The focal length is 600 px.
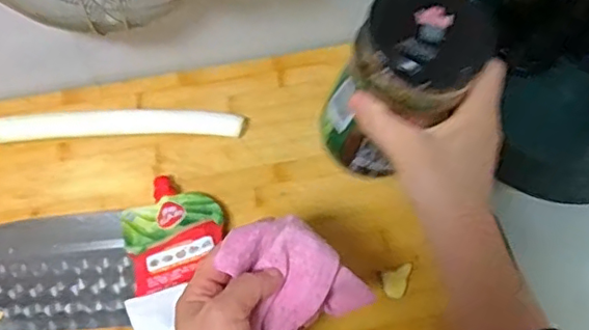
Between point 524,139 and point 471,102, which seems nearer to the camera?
point 471,102

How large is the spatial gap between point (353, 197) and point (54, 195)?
29.7 centimetres

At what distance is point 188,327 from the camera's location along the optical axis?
36.6 cm

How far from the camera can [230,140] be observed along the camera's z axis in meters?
0.619

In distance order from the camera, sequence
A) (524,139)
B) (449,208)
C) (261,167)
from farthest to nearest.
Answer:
(524,139) → (261,167) → (449,208)

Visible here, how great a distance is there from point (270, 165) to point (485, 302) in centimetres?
28.5

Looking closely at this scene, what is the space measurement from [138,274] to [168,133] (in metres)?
0.161

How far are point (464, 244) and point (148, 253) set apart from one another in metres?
0.287

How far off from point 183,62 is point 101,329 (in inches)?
11.52

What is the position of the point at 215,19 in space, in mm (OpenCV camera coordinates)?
(-80, -148, 616)

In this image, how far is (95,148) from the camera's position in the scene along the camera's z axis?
621 millimetres

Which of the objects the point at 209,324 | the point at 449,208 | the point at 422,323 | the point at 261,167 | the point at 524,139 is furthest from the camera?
the point at 524,139

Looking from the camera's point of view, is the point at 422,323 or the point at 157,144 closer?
the point at 422,323

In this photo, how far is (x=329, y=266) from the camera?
40.7 centimetres

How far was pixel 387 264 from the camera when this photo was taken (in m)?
0.562

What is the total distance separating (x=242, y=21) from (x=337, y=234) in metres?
0.238

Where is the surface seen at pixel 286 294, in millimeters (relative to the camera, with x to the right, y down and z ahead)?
(-6, 88, 407)

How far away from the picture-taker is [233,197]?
59.0 cm

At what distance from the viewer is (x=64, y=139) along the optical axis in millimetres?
625

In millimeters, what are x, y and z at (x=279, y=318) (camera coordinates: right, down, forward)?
(-10, 102, 397)

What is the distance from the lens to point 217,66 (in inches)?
26.10

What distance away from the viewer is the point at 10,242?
568mm

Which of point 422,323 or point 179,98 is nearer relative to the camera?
point 422,323
